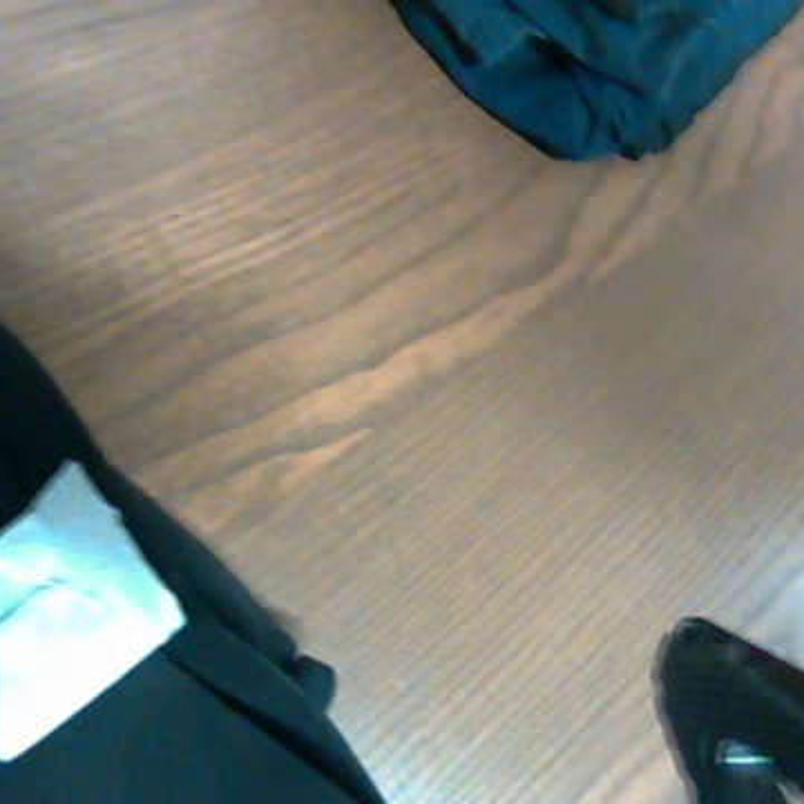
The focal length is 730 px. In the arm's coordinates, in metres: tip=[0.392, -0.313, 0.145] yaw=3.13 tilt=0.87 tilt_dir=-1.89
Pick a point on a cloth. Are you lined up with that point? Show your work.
Cloth: at (597, 74)
Going straight down, the gripper lands at: (158, 665)
Offset right in the image ~ 0.163 m
Offset up in the image ~ 0.250 m
Image right, in the arm's axes = (cos(yaw), sin(yaw)) = (cos(3.13), sin(3.13)) = (-1.000, 0.012)
Image up, in the arm's axes = (-sin(yaw), cos(yaw)) = (-0.012, -1.000)
Move = offset right * image right + offset up * image up = 0.163 * (-1.000, 0.012) + 0.250 * (-0.012, -1.000) = (-0.166, -0.248) m
Target = tip + move = (0.392, -0.313) + (-0.166, -0.248) = (0.226, -0.561) m
Distance to move = sqrt((-0.166)**2 + (-0.248)**2) = 0.298 m
Lined up (within 0.02 m)? 0.298 >= 0.02, so no
